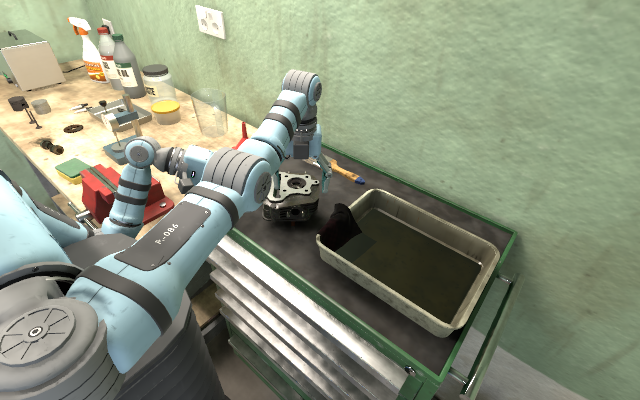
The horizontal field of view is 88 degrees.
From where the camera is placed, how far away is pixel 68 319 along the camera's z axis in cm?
28.0

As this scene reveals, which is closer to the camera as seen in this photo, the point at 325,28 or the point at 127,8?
the point at 325,28

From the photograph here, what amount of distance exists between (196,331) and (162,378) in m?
0.103

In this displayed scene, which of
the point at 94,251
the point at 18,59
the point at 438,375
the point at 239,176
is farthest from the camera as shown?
the point at 18,59

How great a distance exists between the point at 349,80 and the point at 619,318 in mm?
873

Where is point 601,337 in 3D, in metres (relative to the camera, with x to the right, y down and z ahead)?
(0.691, 0.338, 0.811)

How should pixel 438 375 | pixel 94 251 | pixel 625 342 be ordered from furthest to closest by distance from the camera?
pixel 625 342
pixel 94 251
pixel 438 375

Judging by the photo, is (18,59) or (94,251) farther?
(18,59)

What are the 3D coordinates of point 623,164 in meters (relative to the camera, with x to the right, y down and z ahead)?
(0.570, -0.067, 0.621)

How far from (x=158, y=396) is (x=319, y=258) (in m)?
0.379

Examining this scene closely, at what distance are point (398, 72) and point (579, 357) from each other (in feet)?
2.908

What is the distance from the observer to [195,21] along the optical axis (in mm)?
1233

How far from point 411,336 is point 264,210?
405 mm

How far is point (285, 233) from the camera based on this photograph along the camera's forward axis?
79.1 centimetres

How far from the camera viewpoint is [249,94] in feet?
4.055

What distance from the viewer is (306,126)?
0.651 m

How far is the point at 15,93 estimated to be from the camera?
1445 mm

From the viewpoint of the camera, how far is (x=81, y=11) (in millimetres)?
1746

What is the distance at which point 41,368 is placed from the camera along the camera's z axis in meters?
0.251

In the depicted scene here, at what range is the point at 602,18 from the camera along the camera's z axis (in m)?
0.546

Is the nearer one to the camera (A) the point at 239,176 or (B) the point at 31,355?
(B) the point at 31,355

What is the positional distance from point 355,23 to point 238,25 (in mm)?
470

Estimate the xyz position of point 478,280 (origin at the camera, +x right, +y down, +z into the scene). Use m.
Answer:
(0.332, 0.169, 0.692)
